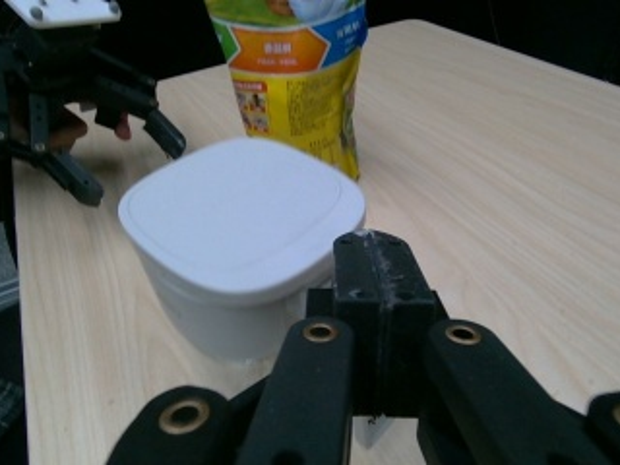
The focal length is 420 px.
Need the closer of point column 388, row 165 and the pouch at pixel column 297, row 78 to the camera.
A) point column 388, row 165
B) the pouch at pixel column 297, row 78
B
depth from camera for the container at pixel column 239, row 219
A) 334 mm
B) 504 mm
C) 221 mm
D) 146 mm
D
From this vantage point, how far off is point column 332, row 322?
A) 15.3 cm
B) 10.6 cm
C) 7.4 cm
C
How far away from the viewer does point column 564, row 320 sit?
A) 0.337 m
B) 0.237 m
B
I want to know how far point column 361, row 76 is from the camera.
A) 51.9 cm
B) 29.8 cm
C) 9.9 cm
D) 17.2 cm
A
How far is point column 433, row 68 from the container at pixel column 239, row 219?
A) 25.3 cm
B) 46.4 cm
B
